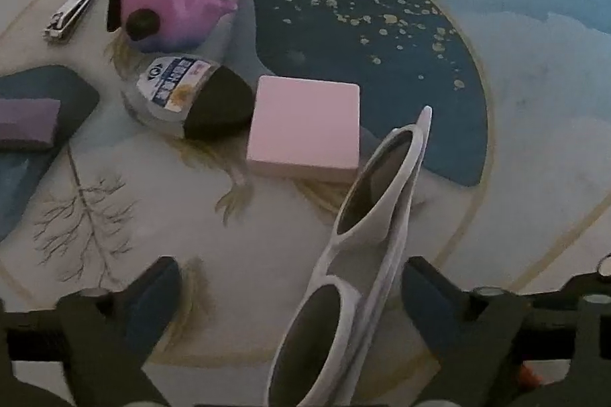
**Question:** Which horizontal direction does the dark-capped bottle take toward the purple block located at (x=19, y=124) in this image, right or left?
**Answer:** left

**Question:** Which side of the image would the pink block located at (x=305, y=136) move toward on its way to the purple block located at (x=19, y=124), the left or the right?
**Answer:** left

**Question:** Does the pink block located at (x=305, y=136) measure narrower than 100 mm?
**Answer:** yes

**Question:** In the wrist camera image, does the purple block located at (x=19, y=124) need to be moved right or left to be at the purple plush toy?
**Answer:** right

